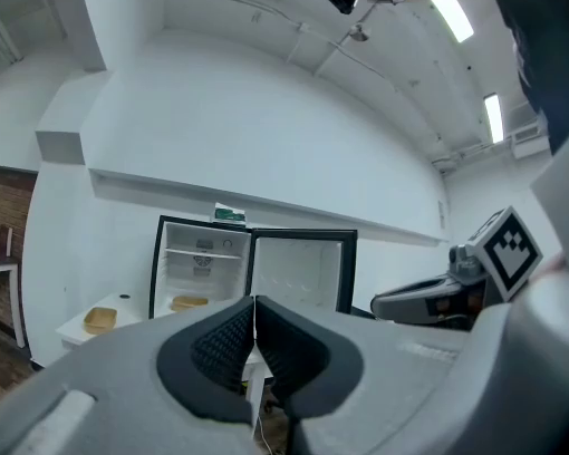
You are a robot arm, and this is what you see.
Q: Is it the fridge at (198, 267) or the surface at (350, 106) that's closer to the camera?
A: The fridge at (198, 267)
